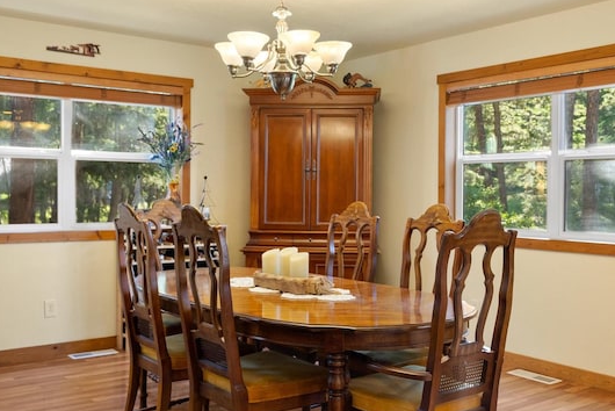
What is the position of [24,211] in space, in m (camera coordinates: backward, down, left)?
(-4.88, 0.05, 2.05)

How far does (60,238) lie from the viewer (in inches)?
193

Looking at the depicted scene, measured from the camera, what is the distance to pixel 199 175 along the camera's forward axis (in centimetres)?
549

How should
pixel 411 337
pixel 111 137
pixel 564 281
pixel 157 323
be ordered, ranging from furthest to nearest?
pixel 111 137
pixel 564 281
pixel 157 323
pixel 411 337

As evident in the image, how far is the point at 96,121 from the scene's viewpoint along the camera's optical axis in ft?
16.9

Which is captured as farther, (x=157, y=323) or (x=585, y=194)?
(x=585, y=194)

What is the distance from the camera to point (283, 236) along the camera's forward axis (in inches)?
212

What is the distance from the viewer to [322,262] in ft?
17.3

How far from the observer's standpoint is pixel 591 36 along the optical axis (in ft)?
13.6

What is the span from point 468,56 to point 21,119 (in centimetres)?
328

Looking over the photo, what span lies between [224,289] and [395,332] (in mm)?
626

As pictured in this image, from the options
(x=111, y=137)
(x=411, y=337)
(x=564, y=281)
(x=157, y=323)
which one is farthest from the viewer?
(x=111, y=137)

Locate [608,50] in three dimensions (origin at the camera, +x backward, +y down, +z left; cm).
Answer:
(-406, -95, -185)

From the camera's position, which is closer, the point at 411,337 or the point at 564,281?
the point at 411,337

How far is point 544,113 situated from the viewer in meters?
4.60

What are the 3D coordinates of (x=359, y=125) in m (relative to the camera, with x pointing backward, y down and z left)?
(-5.35, -0.64, -0.41)

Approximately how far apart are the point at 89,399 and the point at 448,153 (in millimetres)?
3065

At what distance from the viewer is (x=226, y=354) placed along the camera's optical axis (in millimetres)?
2463

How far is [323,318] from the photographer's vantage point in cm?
247

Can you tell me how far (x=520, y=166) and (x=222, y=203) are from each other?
2.41 metres

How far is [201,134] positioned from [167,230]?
0.97 meters

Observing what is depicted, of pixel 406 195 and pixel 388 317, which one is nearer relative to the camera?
pixel 388 317

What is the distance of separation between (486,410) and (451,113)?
3065mm
